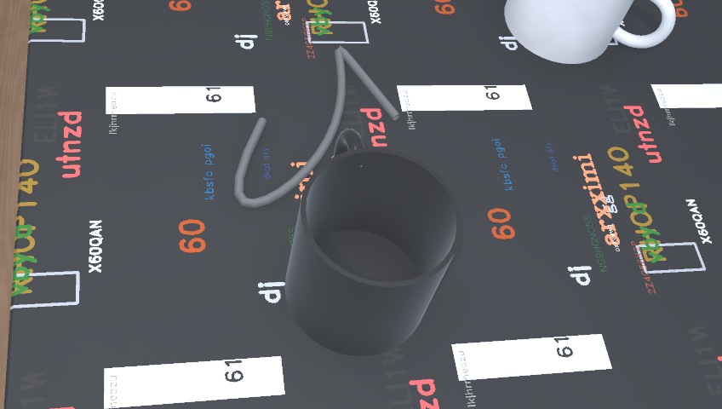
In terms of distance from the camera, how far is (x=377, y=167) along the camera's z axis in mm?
538

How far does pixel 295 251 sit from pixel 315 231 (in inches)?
2.45

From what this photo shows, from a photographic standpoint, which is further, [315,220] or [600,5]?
[600,5]

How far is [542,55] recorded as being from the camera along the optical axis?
718mm

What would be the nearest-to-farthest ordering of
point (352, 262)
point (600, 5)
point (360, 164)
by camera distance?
1. point (360, 164)
2. point (352, 262)
3. point (600, 5)

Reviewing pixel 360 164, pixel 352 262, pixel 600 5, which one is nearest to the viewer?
pixel 360 164

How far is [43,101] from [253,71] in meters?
0.148

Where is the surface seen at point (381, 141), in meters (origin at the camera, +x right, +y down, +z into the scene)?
(0.015, -0.046, 0.647)

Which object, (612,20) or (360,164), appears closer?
(360,164)

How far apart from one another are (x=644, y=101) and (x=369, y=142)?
23.1 cm

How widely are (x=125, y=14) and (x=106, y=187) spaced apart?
15.5 cm

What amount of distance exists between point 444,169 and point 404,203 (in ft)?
0.305

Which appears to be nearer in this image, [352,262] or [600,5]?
[352,262]

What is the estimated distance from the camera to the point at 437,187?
52.5cm

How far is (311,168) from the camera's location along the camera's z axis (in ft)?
2.025

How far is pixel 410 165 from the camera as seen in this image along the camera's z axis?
0.529m

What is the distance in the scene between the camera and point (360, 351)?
0.547 m

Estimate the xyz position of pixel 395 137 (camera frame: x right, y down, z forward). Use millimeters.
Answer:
(25, -48, 651)

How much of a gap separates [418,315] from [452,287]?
6.1 cm

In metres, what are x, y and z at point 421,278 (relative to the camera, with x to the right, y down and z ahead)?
(0.033, 0.040, 0.484)

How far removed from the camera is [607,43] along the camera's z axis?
721mm

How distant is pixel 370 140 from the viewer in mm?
646

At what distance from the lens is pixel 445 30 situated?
0.719 metres
